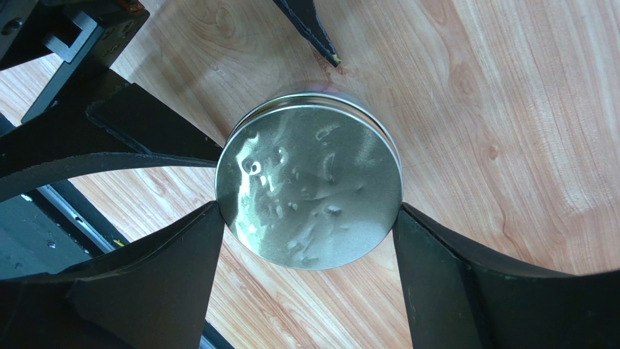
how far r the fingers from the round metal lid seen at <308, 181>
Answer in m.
Looks like 0.026 m.
